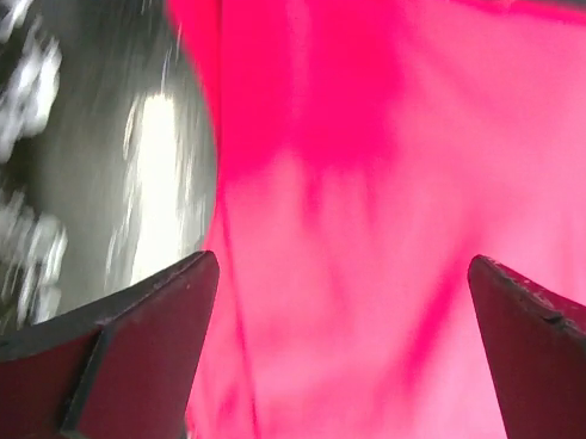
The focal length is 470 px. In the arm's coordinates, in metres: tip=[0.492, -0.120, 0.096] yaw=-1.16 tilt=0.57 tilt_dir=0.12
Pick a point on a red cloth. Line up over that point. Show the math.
Red cloth: pixel (412, 129)
Where the gripper would land: (315, 195)
Error right in the image ≈ 0.046 m
Error up in the image ≈ 0.030 m
Image right, in the arm's axes = (cos(yaw), sin(yaw)) = (cos(-1.16), sin(-1.16)) = (0.399, -0.917)
Image up, in the arm's axes = (-sin(yaw), cos(yaw)) = (0.917, 0.399)
Move = error right × image right + error up × image up = 0.046 × (0.399, -0.917) + 0.030 × (0.917, 0.399) = (0.046, -0.030) m
New position = tip + move = (0.492, -0.120) + (0.046, -0.030) = (0.538, -0.150) m
Length of the move = √(0.046² + (-0.030)²) = 0.055 m
Lined up already (within 0.02 m)? 0.055 ≥ 0.02, so no
